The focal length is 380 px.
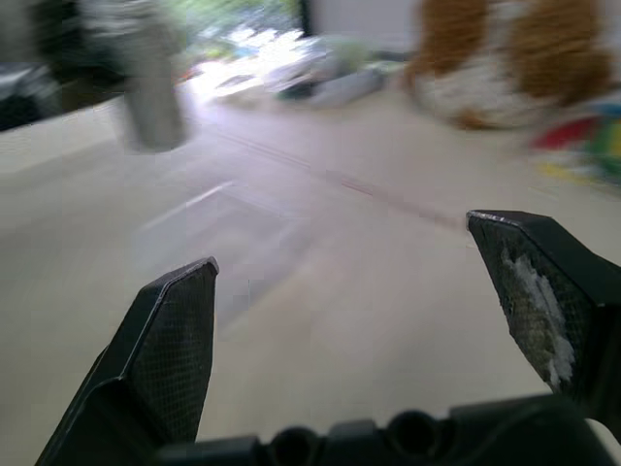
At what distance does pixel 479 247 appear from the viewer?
97mm

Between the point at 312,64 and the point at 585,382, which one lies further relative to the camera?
the point at 312,64

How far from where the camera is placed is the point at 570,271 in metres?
0.062

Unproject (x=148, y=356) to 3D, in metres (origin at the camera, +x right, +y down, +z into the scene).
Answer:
(-0.027, 0.022, 0.065)

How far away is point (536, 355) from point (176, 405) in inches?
2.69

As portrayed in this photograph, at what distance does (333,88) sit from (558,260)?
1.641ft

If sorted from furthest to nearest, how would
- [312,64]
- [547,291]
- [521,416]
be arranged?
[312,64] > [547,291] > [521,416]

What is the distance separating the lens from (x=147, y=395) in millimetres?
62

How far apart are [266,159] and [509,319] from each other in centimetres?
35.6

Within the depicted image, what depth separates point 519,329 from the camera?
7.8cm

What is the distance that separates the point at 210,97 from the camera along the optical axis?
575 mm

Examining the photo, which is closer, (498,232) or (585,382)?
(585,382)

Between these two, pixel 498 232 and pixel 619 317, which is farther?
pixel 498 232

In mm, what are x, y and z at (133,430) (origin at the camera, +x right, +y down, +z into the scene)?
(-28, 33, 62)

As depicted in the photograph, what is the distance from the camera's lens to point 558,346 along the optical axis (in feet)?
0.215

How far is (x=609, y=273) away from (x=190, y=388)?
7.7 cm

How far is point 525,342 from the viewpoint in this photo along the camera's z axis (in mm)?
76

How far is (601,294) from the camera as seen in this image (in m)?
0.057

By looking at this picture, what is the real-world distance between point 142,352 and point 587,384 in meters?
0.073

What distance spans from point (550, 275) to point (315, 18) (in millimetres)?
830

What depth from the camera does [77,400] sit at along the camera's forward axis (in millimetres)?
58

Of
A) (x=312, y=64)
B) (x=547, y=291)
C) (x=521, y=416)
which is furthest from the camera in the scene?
(x=312, y=64)

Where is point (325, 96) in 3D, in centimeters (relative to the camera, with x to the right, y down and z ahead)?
(2.6, -18.4, 52.8)
